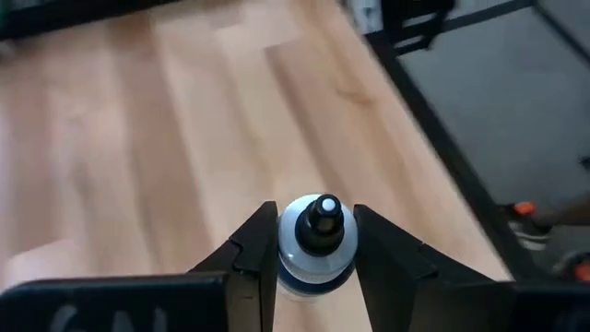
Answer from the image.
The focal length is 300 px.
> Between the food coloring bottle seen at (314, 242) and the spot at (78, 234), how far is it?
19.9 centimeters
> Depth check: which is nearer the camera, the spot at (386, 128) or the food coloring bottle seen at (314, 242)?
the food coloring bottle seen at (314, 242)
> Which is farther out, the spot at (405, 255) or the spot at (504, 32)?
the spot at (504, 32)
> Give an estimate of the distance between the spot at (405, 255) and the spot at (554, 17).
215.5 centimeters
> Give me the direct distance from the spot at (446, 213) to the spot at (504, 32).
175.0 centimeters
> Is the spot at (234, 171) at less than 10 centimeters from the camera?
no
